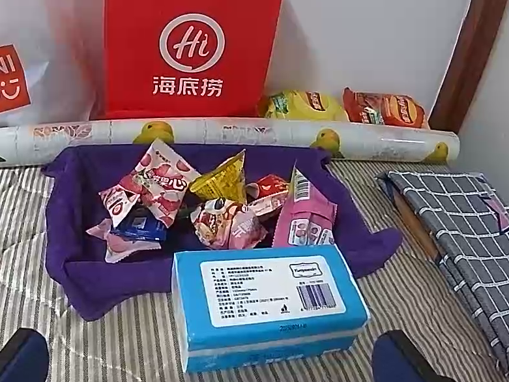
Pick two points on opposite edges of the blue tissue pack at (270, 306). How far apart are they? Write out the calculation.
Real size: about 9.6 cm
Endpoints: (263, 249), (278, 359)
Size in pixels = sqrt((278 - 263)^2 + (359 - 249)^2) = 111 px
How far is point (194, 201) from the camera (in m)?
0.43
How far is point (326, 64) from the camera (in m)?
0.67
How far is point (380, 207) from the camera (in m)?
0.53
